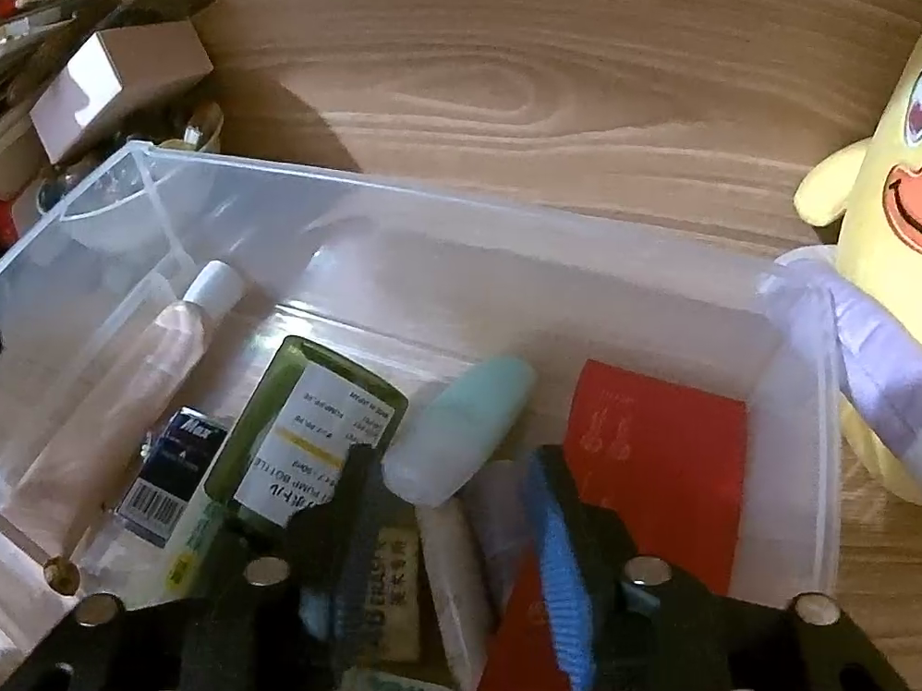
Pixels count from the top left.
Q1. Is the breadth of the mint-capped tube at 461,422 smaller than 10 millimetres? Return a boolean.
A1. False

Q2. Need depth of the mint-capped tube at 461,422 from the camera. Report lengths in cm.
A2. Roughly 16.2 centimetres

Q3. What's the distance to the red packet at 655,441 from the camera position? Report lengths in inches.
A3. Roughly 6.0 inches

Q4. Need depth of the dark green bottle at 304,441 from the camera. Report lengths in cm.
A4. Roughly 13.9 centimetres

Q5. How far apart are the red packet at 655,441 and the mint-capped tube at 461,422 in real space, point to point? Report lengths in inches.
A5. Roughly 2.2 inches

